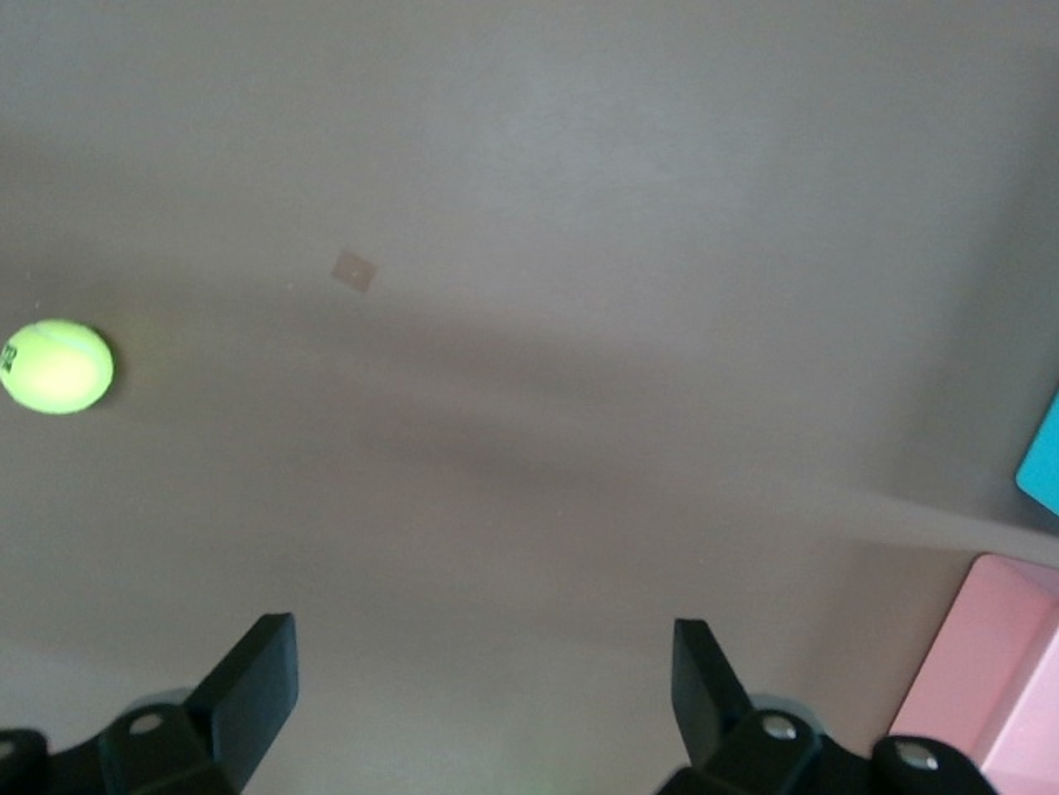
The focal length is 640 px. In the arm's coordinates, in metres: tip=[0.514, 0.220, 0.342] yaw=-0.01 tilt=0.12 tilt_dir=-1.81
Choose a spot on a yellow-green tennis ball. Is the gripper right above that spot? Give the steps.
Yellow-green tennis ball: at (57, 365)
Where the gripper would land: (527, 372)
Error right in the picture ≈ -0.328 m
Error up in the picture ≈ 0.022 m
Picture right, in the arm's axes = (cos(yaw), sin(yaw)) = (cos(-0.01), sin(-0.01)) = (1.000, -0.010)
Picture up, in the arm's axes = (-sin(yaw), cos(yaw)) = (0.010, 1.000)
Move = error right × picture right + error up × picture up = -0.328 × (1.000, -0.010) + 0.022 × (0.010, 1.000) = (-0.328, 0.025) m
New position = tip + move = (0.514, 0.220) + (-0.328, 0.025) = (0.186, 0.245) m
Length of the move = √((-0.328)² + 0.025²) = 0.329 m
Lined up (within 0.02 m)? 0.329 ≥ 0.02, so no
